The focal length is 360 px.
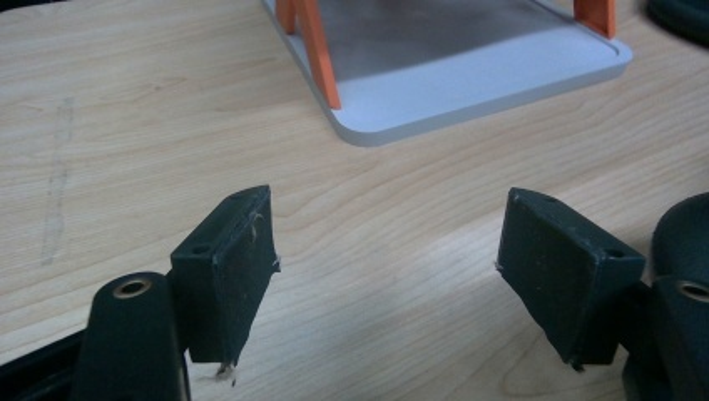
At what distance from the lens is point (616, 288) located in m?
0.069

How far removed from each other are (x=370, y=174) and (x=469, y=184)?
0.057m

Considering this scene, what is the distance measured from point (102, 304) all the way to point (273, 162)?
0.546 ft

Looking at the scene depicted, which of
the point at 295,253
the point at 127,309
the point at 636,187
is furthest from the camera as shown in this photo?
the point at 636,187

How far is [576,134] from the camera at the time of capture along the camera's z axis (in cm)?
23.5

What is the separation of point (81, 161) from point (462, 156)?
0.238 meters

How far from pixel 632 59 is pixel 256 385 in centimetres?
35.8

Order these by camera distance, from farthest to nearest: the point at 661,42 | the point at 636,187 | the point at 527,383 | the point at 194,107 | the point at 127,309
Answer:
the point at 661,42, the point at 194,107, the point at 636,187, the point at 527,383, the point at 127,309

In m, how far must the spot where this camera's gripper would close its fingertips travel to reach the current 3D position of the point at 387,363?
0.069

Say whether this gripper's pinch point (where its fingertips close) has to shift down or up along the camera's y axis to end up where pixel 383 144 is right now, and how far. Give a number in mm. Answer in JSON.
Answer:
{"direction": "up", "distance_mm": 43}

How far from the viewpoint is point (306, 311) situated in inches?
6.42

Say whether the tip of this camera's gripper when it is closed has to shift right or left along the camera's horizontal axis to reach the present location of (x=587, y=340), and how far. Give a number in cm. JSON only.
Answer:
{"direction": "right", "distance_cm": 3.7}

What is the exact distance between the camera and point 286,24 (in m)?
0.290

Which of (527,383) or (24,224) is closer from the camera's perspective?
(527,383)

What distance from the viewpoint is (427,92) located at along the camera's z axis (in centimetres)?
25.2

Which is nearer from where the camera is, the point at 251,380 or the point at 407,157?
the point at 251,380

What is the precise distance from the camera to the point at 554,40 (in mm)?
291

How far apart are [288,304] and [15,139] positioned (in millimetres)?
226

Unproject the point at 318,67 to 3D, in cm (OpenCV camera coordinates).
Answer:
(-2.3, -8.5, 23.1)

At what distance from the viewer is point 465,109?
0.788 ft

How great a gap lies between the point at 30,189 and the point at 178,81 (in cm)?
12.3

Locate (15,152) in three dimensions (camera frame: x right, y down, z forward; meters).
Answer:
(-0.218, -0.031, 0.231)

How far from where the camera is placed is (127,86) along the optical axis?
27.8 cm

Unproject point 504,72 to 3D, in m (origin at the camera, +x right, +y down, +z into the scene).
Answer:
(0.110, -0.095, 0.266)

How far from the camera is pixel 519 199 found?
0.301ft

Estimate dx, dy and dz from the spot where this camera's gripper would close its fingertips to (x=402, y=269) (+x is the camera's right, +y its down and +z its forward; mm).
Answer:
(13, 26, 62)
